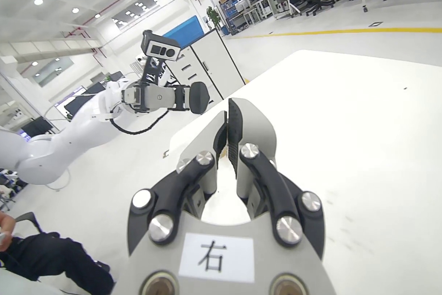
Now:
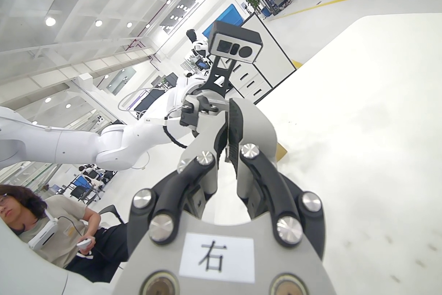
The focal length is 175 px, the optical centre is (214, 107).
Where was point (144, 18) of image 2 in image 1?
[95, 7]
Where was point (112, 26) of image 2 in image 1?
[54, 8]
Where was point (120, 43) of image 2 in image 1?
[59, 28]
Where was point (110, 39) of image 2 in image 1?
[50, 21]
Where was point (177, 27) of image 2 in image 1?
[132, 24]
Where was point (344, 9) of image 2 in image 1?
[287, 42]
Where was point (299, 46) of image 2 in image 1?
[249, 66]
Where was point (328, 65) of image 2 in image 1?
[273, 84]
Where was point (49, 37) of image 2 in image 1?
out of view
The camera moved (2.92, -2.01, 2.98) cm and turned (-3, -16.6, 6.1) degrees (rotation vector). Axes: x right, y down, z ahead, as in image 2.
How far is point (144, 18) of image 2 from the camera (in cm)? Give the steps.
Same point in image 1: (95, 7)
Lens distortion: small
Corrected for the turn = (95, 7) rotated by (3, 16.6, -6.1) degrees = (148, 19)
Disparity in x = 148 - 144 = 4 px, too small to triangulate
Depth by eye ≈ 554.9 cm
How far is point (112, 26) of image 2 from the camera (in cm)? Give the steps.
Same point in image 1: (54, 8)
Lens distortion: too large to triangulate
Depth by eye ≈ 467.0 cm
